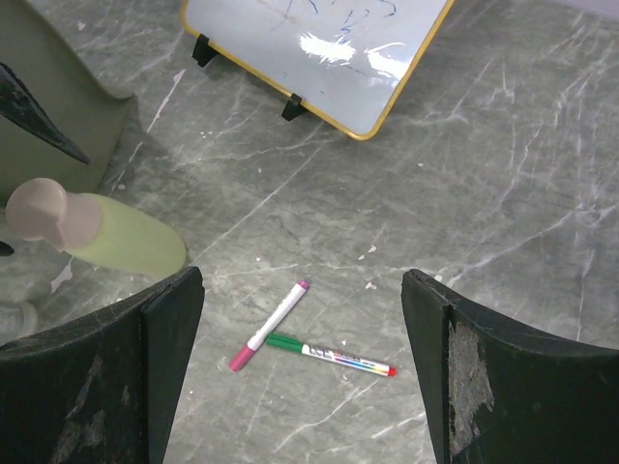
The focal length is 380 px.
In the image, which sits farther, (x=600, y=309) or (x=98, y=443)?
(x=600, y=309)

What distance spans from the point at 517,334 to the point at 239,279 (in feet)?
1.246

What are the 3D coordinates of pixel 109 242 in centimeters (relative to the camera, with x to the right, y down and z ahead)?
(-17.7, 1.1, 32.3)

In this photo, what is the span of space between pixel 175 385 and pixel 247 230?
336 millimetres

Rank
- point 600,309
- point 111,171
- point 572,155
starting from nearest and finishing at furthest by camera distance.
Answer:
1. point 600,309
2. point 572,155
3. point 111,171

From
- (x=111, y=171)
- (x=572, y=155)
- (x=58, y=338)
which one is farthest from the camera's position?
(x=111, y=171)

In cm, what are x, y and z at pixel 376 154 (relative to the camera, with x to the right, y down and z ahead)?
(7.1, -8.9, 45.3)

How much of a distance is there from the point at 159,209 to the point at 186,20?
0.802 ft

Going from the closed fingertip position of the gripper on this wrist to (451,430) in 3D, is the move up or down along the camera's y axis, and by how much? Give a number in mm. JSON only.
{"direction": "down", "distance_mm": 38}

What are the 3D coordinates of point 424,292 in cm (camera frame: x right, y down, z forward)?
(3.5, 2.1, 12.5)

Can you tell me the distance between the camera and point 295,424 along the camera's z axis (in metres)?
0.398

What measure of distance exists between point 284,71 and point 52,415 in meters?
0.442

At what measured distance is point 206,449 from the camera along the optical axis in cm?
40.1

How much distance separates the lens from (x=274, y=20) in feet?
1.431

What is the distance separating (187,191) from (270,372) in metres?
0.235

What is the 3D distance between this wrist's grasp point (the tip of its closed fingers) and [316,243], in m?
0.287

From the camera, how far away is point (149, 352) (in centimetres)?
9.7

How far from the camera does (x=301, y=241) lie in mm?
439

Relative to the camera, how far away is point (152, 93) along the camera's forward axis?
501mm

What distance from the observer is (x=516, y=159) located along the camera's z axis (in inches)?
17.18

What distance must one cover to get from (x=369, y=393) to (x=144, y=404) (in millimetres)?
343

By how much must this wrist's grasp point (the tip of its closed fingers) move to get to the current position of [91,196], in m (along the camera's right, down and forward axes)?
(-0.184, -0.044, 0.164)

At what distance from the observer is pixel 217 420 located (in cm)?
40.6

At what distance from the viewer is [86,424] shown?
7.0 centimetres

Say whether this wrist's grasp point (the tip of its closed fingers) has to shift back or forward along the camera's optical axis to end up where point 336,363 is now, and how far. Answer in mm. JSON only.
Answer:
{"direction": "forward", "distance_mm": 257}

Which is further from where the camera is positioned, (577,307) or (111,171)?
(111,171)
